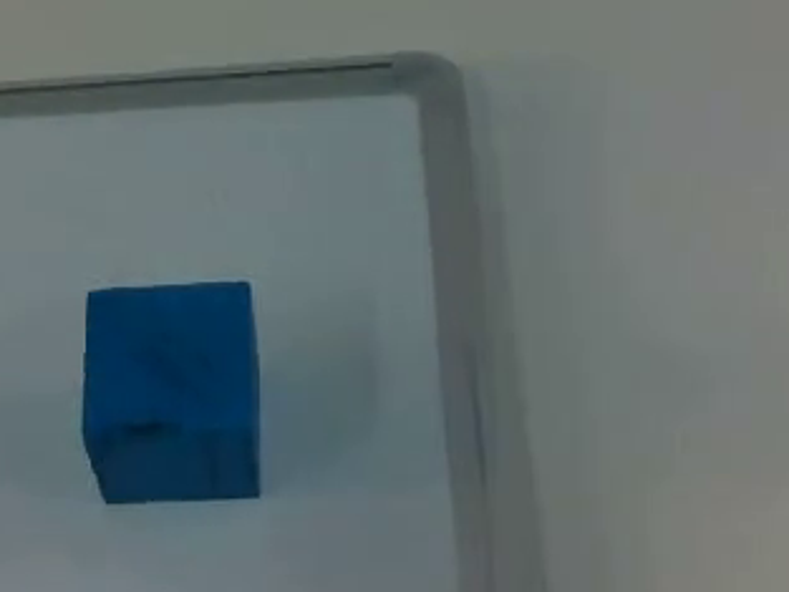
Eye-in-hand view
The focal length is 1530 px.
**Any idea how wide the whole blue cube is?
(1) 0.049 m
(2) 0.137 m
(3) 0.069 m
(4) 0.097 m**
(1)

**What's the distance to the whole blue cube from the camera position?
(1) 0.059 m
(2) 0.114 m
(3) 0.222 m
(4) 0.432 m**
(4)

